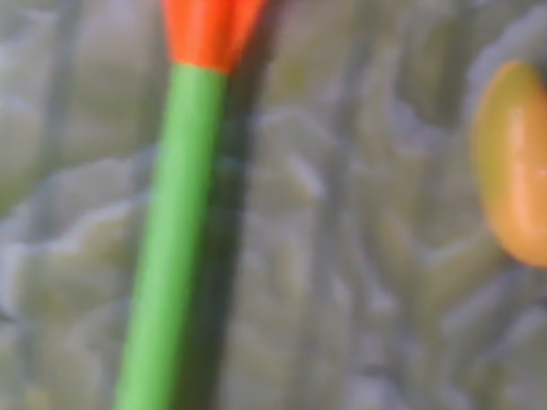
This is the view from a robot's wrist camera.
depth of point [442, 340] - 392 millimeters
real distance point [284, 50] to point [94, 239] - 114 millimeters
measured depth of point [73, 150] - 407 millimeters
